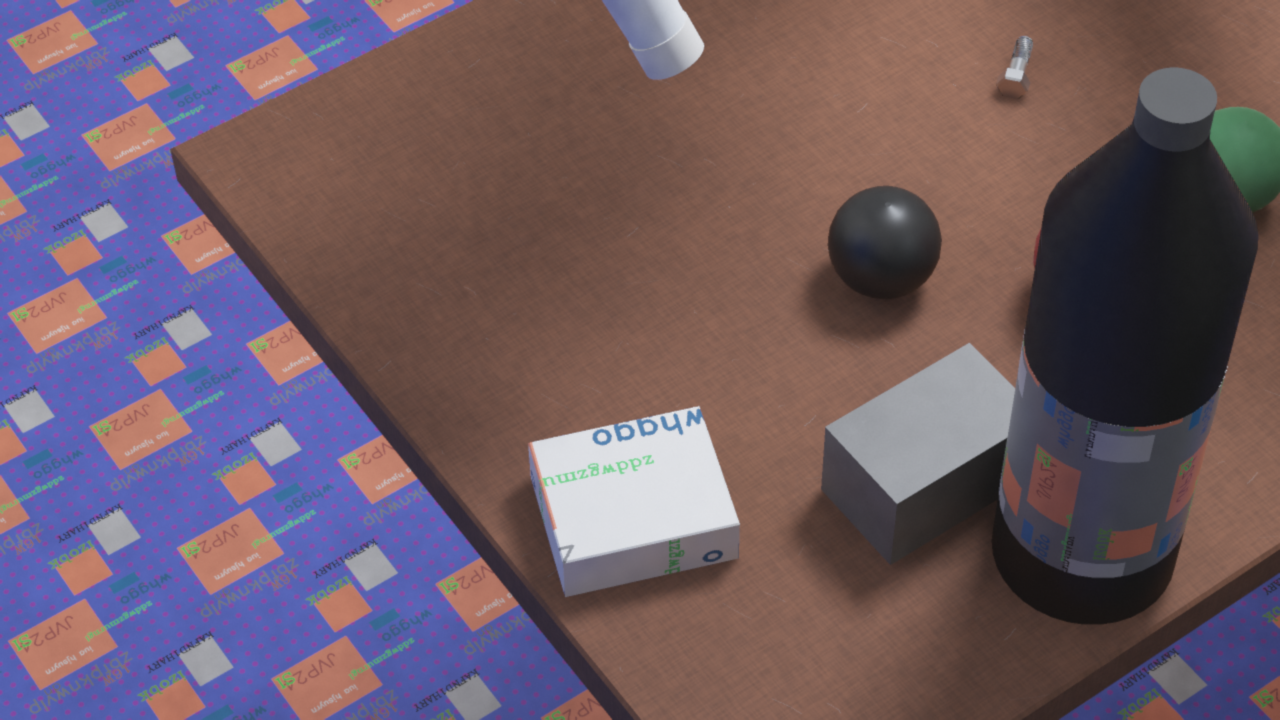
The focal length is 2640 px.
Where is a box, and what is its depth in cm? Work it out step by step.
Location: (633, 501)
Edges: (543, 520), (724, 480)
Span in pixels = √((724 − 543)² + (520 − 480)²) = 185 px
True span ≈ 8.8 cm
Distance from the camera = focal length × true span ÷ span in pixels = 2640 × 8.8 ÷ 185 = 125.6 cm
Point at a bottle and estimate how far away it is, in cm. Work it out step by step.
Location: (1123, 360)
Edges: (1026, 320), (1225, 370)
Span in pixels = √((1225 − 1026)² + (370 − 320)²) = 205 px
True span ≈ 8.6 cm
Distance from the camera = focal length × true span ÷ span in pixels = 2640 × 8.6 ÷ 205 = 110.8 cm
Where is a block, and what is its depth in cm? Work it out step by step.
Location: (921, 453)
Edges: (888, 390), (966, 518)
Span in pixels = √((966 − 888)² + (518 − 390)²) = 150 px
True span ≈ 7.4 cm
Distance from the camera = focal length × true span ÷ span in pixels = 2640 × 7.4 ÷ 150 = 130.2 cm
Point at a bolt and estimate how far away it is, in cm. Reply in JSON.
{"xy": [1016, 70], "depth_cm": 144.3}
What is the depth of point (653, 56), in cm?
120.0
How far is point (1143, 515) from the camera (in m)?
1.17
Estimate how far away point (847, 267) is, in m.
1.33
